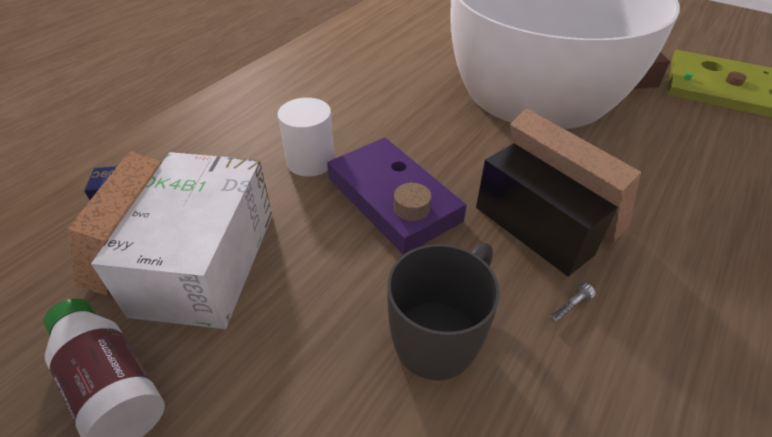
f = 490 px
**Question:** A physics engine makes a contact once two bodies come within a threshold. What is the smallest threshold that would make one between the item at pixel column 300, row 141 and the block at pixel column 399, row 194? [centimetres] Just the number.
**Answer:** 1.0

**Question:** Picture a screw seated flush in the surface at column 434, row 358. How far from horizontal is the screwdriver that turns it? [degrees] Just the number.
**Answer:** 3

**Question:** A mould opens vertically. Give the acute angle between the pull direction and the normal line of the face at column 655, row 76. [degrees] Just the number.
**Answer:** 90

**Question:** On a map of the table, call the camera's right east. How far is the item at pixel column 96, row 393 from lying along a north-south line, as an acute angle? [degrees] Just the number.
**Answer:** 43

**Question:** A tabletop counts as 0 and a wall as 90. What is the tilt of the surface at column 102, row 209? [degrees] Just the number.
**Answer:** 21

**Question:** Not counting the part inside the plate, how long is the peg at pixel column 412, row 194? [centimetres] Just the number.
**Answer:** 1.5

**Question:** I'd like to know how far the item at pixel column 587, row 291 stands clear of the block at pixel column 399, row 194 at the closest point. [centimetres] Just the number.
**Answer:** 11.1

